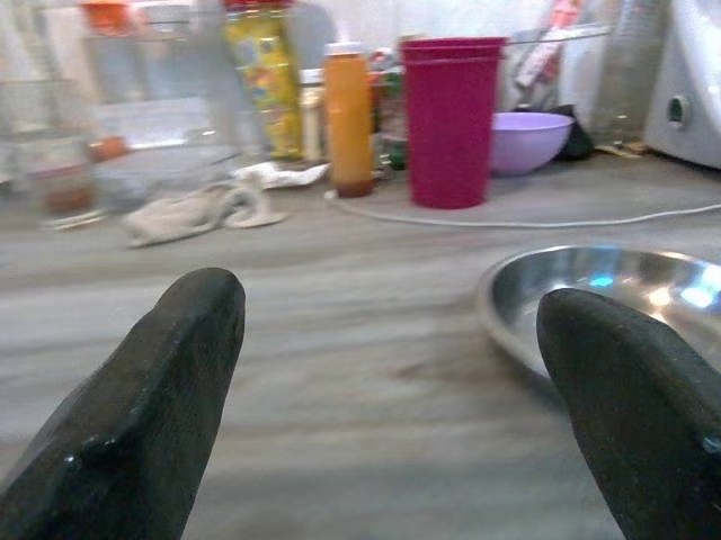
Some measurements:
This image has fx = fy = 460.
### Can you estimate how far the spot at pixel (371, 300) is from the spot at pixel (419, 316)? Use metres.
0.039 metres

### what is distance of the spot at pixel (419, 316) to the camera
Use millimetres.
287 millimetres

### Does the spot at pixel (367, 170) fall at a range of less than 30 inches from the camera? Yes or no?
yes

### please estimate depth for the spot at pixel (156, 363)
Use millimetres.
64 millimetres

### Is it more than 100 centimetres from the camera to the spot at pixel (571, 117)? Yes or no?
no

